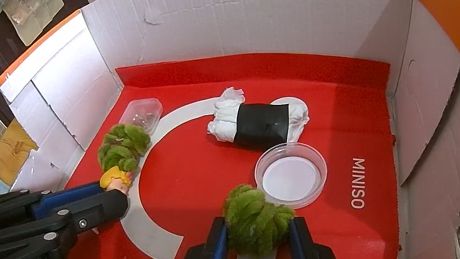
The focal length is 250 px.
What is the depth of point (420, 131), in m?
0.117
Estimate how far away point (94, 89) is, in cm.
20.9
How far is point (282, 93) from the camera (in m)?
0.193
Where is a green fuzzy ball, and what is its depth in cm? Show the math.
Position in the image: (257, 225)
Edge pixels: (223, 206), (282, 241)
Size in the image = √((282 − 223)² + (241 − 206)²) = 69 px
Real size ≈ 3.4 cm
Distance = focal length × real size / size in the image = 250 × 3.4 / 69 = 12.3 cm
